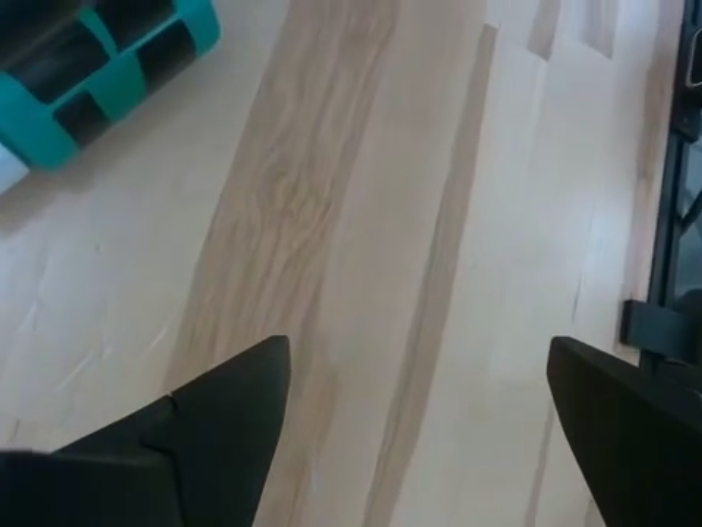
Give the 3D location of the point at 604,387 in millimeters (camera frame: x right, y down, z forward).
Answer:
(46, 22, 81)

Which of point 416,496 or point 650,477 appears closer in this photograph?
point 650,477

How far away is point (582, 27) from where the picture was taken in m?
0.26

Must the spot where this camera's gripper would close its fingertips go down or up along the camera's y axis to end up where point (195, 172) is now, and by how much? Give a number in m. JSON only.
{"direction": "up", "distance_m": 0.054}

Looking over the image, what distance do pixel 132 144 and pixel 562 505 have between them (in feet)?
0.80

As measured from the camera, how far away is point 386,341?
199 millimetres

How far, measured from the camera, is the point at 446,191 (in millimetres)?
218

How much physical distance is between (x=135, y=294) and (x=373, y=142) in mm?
112

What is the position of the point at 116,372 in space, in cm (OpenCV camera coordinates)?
(-7.9, 3.7, 16.4)

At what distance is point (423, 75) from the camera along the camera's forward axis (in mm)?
220

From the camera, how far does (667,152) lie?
27.7cm

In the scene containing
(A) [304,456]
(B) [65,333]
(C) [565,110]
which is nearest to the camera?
(B) [65,333]

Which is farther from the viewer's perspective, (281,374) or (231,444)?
(281,374)

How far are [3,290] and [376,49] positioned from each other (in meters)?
0.17

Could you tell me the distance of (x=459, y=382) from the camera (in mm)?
209

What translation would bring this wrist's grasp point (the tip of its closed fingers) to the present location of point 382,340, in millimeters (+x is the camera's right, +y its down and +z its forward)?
(-5, 12, 90)

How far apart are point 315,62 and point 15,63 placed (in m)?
0.10

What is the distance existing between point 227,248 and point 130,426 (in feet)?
0.40

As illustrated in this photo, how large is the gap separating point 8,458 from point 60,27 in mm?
146

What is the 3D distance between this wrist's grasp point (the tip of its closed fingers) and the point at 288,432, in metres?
0.10

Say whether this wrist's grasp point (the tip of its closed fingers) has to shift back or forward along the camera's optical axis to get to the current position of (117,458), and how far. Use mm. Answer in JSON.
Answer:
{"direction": "back", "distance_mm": 56}

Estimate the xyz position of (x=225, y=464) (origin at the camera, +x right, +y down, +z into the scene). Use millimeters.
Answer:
(-19, 30, 72)

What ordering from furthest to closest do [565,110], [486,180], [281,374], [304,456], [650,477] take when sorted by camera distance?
1. [565,110]
2. [486,180]
3. [304,456]
4. [281,374]
5. [650,477]

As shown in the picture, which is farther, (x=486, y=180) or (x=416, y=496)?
(x=486, y=180)

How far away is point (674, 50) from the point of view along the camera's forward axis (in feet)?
0.95

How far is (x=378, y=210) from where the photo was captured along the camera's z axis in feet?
0.67

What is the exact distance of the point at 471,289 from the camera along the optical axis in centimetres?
21.6
